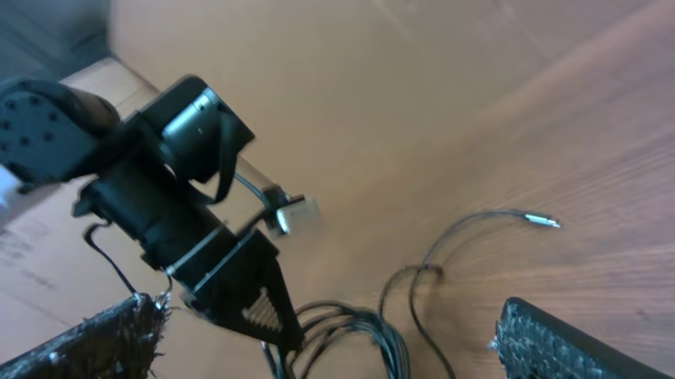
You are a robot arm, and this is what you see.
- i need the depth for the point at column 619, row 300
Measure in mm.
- 252 mm
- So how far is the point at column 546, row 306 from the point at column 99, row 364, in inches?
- 12.9 in
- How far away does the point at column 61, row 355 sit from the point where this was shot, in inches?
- 2.4 in
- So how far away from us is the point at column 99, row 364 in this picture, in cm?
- 6.8 cm
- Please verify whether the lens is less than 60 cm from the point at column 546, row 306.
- yes
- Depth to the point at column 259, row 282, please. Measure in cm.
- 26.2 cm
